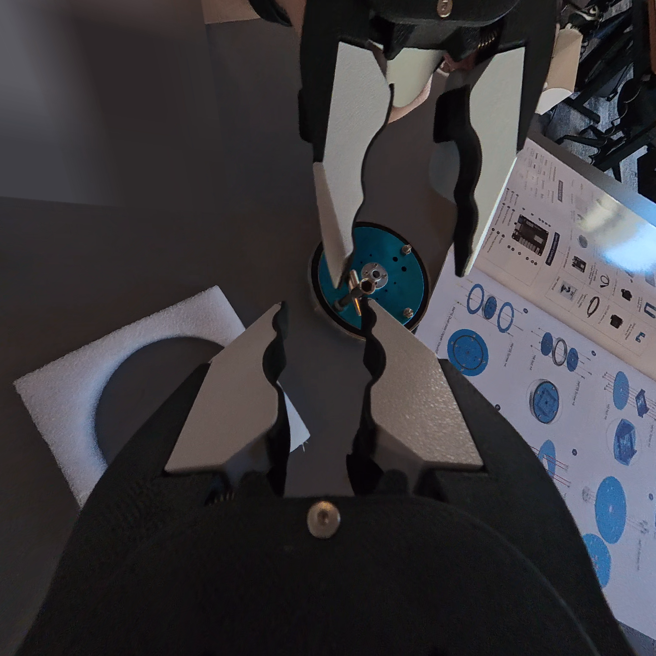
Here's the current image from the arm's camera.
The 3D distance between the disc at pixel (394, 284) and the wrench at pixel (356, 287) comes to 2.2 inches.
From where the picture was taken, the wrench at pixel (356, 287) is about 6.2 inches away.
The nearer to the camera, of the surface at (238, 412) and the disc at pixel (394, 284), is the surface at (238, 412).
The scene depth at the surface at (107, 619) is 1.6 inches.
The distance between the lens and the surface at (381, 119) is 4.7 inches.
The surface at (14, 597) lies at roughly 5.3 inches from the camera.
